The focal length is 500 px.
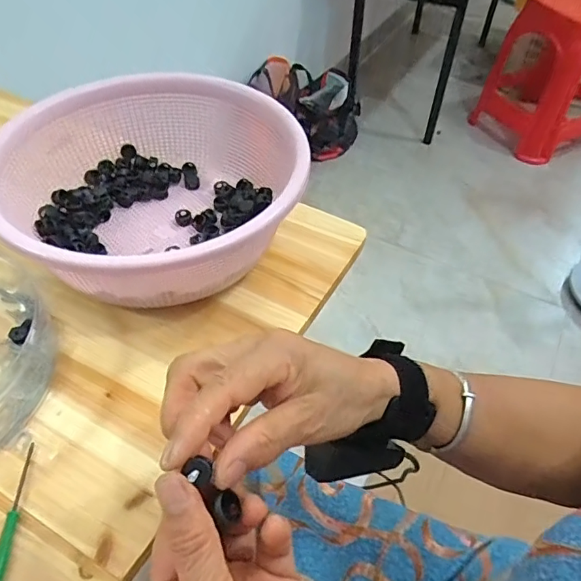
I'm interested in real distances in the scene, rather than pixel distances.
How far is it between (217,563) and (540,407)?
24.4cm

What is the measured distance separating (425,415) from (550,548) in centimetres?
9.3

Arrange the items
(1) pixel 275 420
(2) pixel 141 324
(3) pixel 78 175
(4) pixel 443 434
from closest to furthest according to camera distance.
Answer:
(1) pixel 275 420 → (4) pixel 443 434 → (2) pixel 141 324 → (3) pixel 78 175

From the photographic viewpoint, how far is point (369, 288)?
152.8cm

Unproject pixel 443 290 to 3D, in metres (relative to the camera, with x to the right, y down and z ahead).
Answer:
(0.463, -0.001, 1.535)

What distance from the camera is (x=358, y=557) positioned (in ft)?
1.778

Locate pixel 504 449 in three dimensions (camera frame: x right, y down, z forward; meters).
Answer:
(0.140, 0.104, 0.331)

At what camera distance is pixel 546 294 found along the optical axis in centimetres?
155.2

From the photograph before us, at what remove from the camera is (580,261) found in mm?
1663

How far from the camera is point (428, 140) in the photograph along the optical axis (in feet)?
7.230

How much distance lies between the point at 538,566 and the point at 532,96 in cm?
234.5

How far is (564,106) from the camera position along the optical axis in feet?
7.291

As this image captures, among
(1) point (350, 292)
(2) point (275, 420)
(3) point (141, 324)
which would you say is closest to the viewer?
(2) point (275, 420)

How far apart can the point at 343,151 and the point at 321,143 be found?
0.354 ft

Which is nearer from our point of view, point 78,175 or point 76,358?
point 76,358

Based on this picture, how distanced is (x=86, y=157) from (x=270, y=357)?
0.400 meters

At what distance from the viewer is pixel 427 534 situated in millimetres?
542

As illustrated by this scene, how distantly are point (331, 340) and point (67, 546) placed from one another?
3.806ft

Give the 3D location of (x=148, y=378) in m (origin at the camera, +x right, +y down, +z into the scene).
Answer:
(-0.116, 0.072, 0.406)

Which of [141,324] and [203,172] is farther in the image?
[203,172]

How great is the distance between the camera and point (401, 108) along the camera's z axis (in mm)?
2278

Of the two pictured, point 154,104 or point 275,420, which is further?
point 154,104

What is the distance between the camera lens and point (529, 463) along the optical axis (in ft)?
1.093
